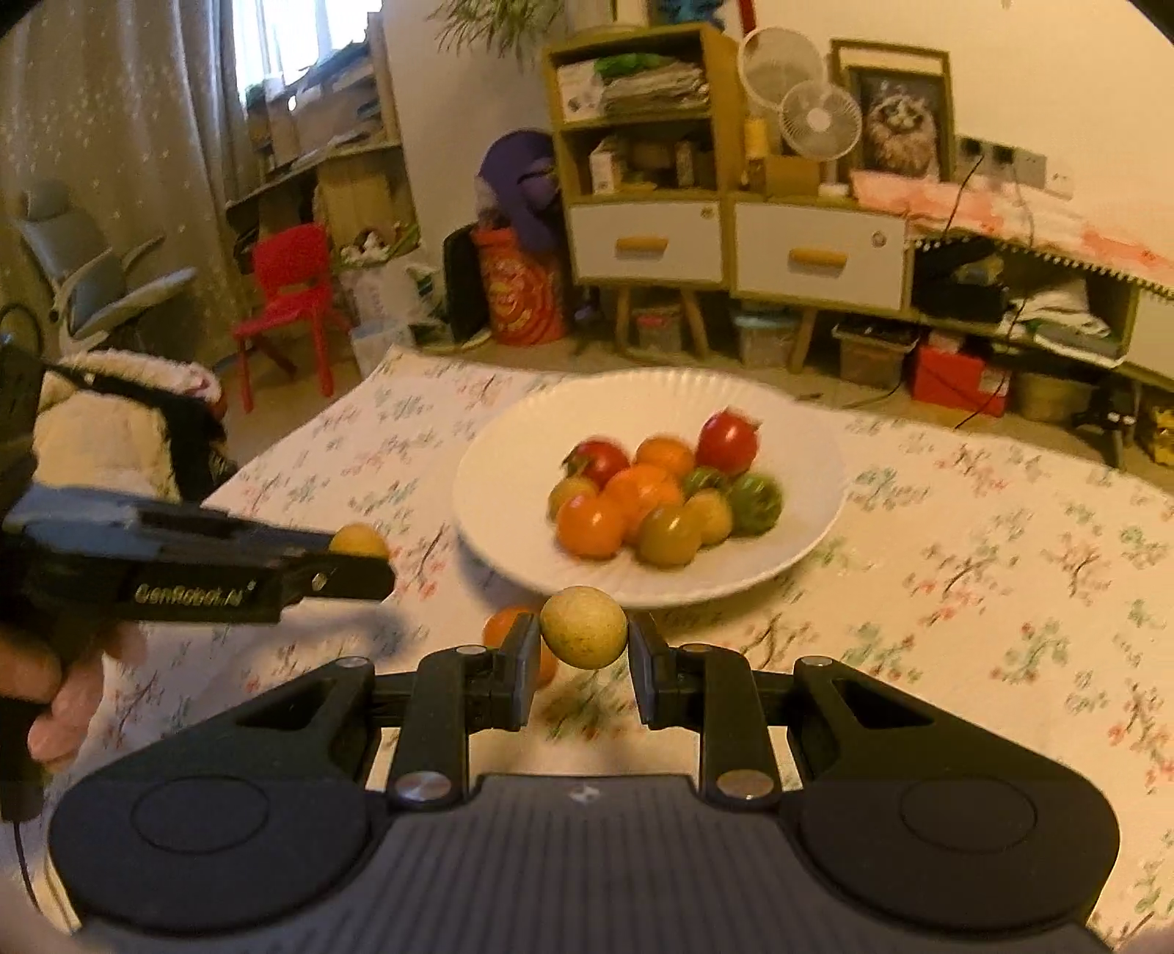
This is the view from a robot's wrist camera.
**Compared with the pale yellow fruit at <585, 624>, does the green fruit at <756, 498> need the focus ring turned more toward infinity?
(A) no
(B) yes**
B

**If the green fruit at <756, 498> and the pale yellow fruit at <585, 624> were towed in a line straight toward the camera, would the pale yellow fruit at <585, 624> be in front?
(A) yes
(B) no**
A

